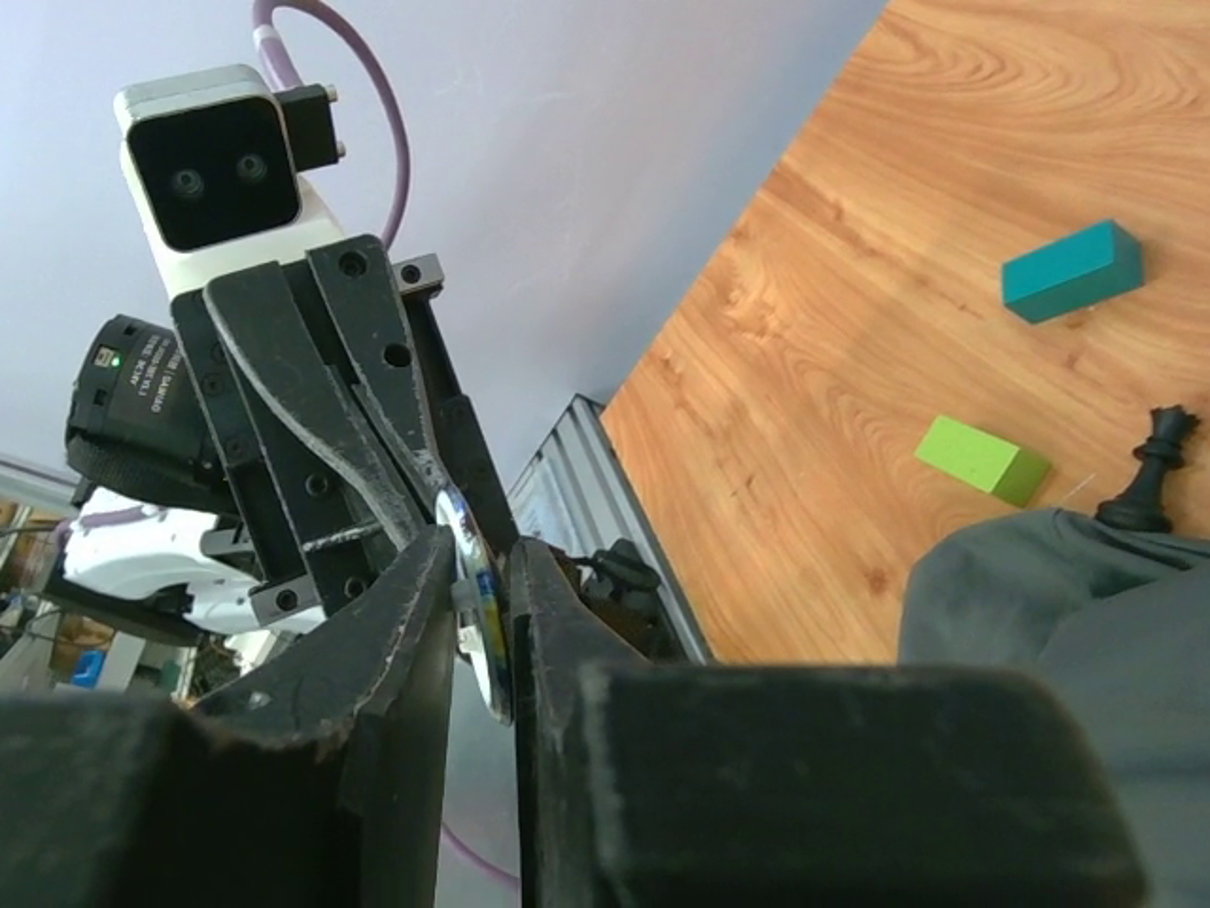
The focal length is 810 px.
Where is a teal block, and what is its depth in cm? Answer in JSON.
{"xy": [1084, 269], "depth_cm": 36.3}
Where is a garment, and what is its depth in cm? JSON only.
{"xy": [1169, 625], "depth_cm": 27.2}
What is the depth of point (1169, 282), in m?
0.352
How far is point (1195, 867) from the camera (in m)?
0.248
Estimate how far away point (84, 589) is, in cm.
50.1
